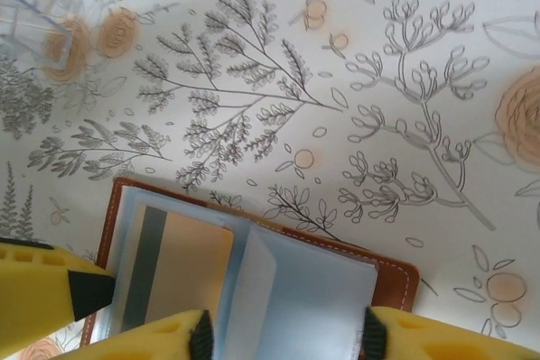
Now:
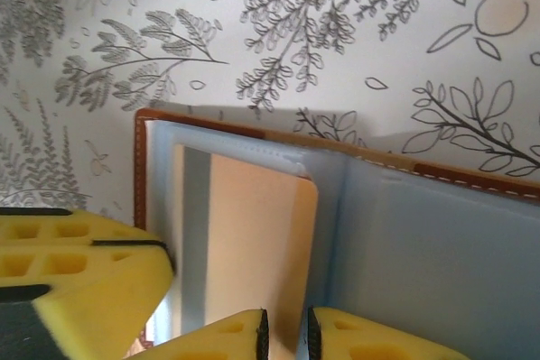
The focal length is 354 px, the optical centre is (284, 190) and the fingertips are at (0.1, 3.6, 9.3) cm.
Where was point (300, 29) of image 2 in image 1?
[215, 149]
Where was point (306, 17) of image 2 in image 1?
[219, 144]
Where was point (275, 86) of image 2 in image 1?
[199, 177]
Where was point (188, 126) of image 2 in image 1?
[152, 193]
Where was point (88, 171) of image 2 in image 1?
[47, 221]
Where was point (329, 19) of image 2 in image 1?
[231, 147]
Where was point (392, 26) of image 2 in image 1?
[260, 156]
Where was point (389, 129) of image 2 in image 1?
[257, 206]
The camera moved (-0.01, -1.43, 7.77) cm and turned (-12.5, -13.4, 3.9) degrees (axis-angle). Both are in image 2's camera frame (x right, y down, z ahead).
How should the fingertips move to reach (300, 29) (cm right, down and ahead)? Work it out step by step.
Match in image 1: (215, 149)
Lens distortion: small
Without the rotation = (215, 149) rotated by (12.5, 13.4, -3.9) degrees = (292, 71)
Shift in y = 71 − 29 = 42 px
Pixels from centre = 71 − 190 = -119 px
Depth = (focal length × move down − pixels from centre × move ahead) ÷ shift = (354 × (-1.43) − (-119) × 7.77) ÷ 42 = (-506.22 − (-924.63)) ÷ 42 = 418.41 ÷ 42 = 10.0 cm
Right of the camera = (x − centre x) × depth ÷ focal length = (300 − 284) × 10.0 ÷ 354 = 0.5 cm
Down from the camera = (y − centre y) × depth ÷ focal length = (29 − 190) × 10.0 ÷ 354 = -4.5 cm
From the fingertips = (right, down, depth) − fingertips = (0.5, -4.5, 10.0) − (0.1, 3.6, 9.3) = (0.4, -8.1, 0.7) cm
Between the fingers? no
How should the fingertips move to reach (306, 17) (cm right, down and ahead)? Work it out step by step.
Match in image 1: (219, 144)
Lens distortion: small
Without the rotation = (219, 144) rotated by (12.5, 13.4, -3.9) degrees = (296, 65)
Shift in y = 65 − 17 = 48 px
Pixels from centre = 65 − 190 = -125 px
Depth = (focal length × move down − pixels from centre × move ahead) ÷ shift = (354 × (-1.43) − (-125) × 7.77) ÷ 48 = (-506.22 − (-971.25)) ÷ 48 = 465.03 ÷ 48 = 9.7 cm
Right of the camera = (x − centre x) × depth ÷ focal length = (306 − 284) × 9.7 ÷ 354 = 0.6 cm
Down from the camera = (y − centre y) × depth ÷ focal length = (17 − 190) × 9.7 ÷ 354 = -4.7 cm
From the fingertips = (right, down, depth) − fingertips = (0.6, -4.7, 9.7) − (0.1, 3.6, 9.3) = (0.5, -8.3, 0.4) cm
Between the fingers? no
